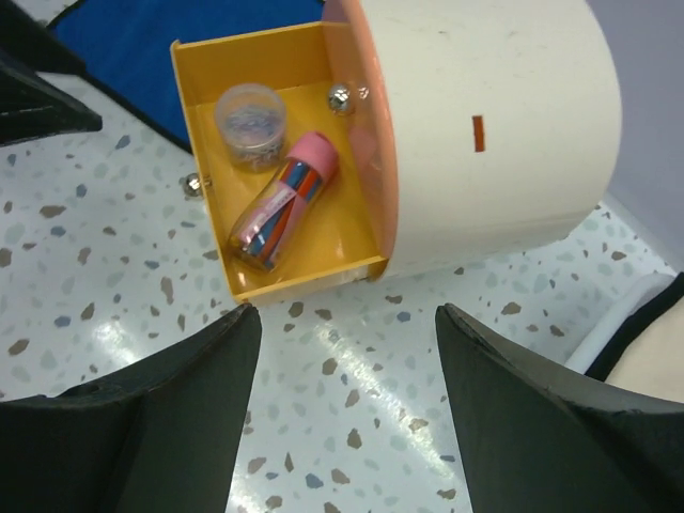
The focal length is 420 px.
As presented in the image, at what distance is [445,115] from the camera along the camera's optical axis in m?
0.26

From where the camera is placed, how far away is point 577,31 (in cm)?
27.9

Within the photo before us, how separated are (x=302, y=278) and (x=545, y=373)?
22.1 cm

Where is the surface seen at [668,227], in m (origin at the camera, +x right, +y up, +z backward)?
(0.411, 0.046, -0.536)

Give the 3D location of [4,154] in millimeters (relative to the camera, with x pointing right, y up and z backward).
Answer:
(-392, 123, -471)

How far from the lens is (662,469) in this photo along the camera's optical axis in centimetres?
4.6

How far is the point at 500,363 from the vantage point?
0.09 m

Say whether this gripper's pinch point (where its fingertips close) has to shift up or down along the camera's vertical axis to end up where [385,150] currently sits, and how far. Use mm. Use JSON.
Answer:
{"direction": "up", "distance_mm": 86}

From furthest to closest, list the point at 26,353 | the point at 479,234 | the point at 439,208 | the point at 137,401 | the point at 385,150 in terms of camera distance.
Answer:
the point at 26,353 > the point at 479,234 > the point at 439,208 > the point at 385,150 > the point at 137,401

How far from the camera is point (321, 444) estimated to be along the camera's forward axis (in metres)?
0.43

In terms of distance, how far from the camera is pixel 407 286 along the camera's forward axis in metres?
0.48

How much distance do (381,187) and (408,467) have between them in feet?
1.01

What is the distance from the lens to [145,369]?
8.8cm

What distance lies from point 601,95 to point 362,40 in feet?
0.53

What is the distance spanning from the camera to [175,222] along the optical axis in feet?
1.55

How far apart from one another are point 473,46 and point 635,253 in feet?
1.32

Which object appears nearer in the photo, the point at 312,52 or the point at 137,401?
the point at 137,401

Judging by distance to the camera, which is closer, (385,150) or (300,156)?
(385,150)

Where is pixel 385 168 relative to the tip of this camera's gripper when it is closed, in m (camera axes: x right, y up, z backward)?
(0.023, 0.076, -0.110)

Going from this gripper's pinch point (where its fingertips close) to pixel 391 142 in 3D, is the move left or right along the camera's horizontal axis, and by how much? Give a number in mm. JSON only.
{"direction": "right", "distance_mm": 26}

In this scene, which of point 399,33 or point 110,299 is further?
point 110,299

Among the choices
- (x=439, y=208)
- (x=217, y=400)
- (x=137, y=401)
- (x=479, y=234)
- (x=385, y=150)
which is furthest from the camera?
(x=479, y=234)

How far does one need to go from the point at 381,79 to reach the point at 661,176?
43.5 centimetres

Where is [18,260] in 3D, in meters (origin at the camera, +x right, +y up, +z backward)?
(-0.353, 0.003, -0.442)

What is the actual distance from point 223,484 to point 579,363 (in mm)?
355

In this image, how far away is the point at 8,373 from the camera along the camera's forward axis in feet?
1.35

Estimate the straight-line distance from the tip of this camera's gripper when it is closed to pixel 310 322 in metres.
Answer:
0.32
